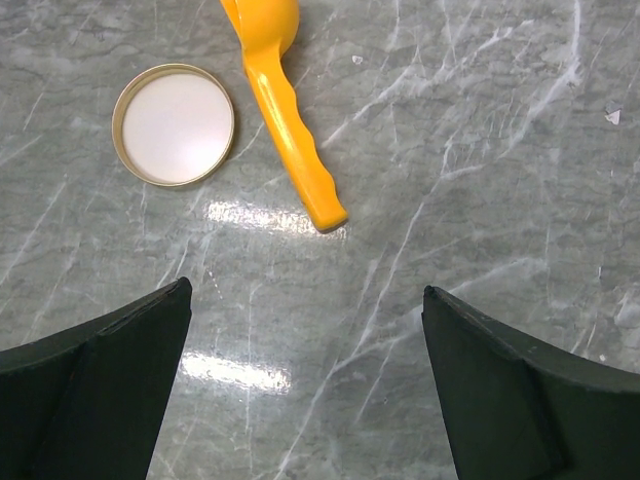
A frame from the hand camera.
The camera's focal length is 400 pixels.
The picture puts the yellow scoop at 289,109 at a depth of 249 mm.
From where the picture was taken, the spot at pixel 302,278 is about 271 mm away.
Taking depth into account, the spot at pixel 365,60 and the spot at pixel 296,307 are 177 mm apart.
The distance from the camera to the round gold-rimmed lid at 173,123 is 283 mm.
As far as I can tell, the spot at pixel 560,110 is 270 mm from the camera.
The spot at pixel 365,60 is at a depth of 280 mm.
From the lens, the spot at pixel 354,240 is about 271 mm away.
